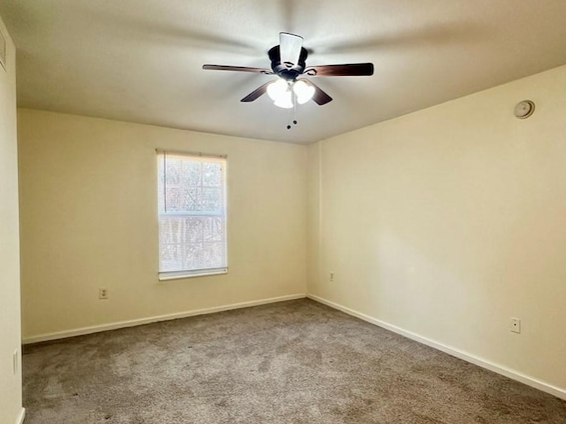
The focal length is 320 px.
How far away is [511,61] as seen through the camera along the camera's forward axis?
7.28 feet

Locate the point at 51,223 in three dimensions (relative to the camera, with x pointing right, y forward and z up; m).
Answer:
(-2.47, 3.52, -0.13)

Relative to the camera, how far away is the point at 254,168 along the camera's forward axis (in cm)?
464

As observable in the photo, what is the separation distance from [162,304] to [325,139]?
313 centimetres

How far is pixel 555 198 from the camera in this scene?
2.31 meters

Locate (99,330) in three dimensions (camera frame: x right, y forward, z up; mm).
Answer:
(-2082, 3694, -1352)

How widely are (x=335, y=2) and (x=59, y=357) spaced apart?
3.64 metres

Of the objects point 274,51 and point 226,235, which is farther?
point 226,235

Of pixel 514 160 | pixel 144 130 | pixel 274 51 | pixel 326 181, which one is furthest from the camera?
pixel 326 181

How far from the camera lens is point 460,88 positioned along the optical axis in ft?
8.93

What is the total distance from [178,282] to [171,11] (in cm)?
319

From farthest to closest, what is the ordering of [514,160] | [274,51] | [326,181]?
[326,181] > [514,160] > [274,51]

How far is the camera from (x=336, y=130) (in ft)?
13.6

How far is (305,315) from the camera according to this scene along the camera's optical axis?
13.6ft

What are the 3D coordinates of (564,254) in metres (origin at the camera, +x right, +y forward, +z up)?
(2.05, 2.26, -0.31)

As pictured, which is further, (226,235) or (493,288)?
(226,235)

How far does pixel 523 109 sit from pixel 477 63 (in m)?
0.59

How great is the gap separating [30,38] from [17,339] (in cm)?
187

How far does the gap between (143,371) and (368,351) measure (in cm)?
204

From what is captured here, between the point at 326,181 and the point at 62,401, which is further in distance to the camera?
the point at 326,181

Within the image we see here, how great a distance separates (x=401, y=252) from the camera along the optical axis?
3.51 meters

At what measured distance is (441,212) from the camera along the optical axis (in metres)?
3.11

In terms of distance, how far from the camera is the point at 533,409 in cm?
211
